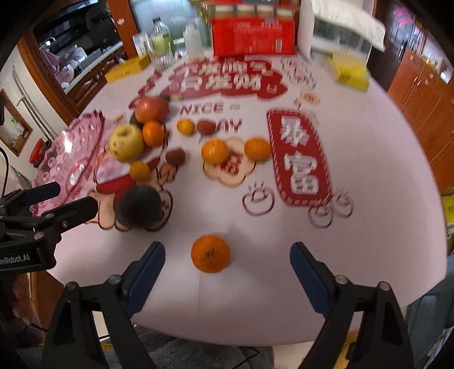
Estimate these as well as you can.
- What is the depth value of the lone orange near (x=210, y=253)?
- 174 mm
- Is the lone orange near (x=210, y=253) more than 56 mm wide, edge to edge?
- no
